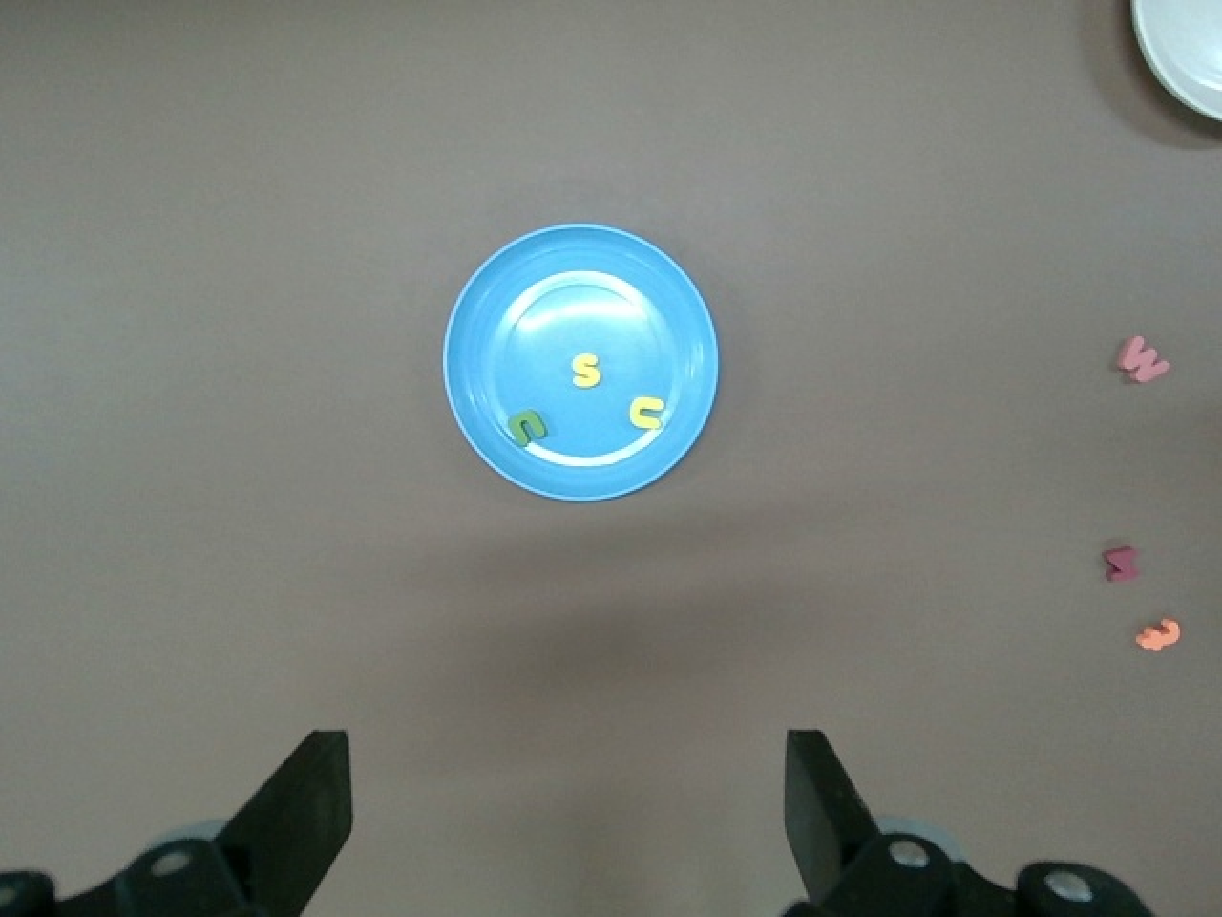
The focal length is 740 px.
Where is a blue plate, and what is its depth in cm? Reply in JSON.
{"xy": [579, 335], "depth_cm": 54.5}
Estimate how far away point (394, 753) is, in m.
0.596
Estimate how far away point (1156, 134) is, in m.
0.530
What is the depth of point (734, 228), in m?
0.540
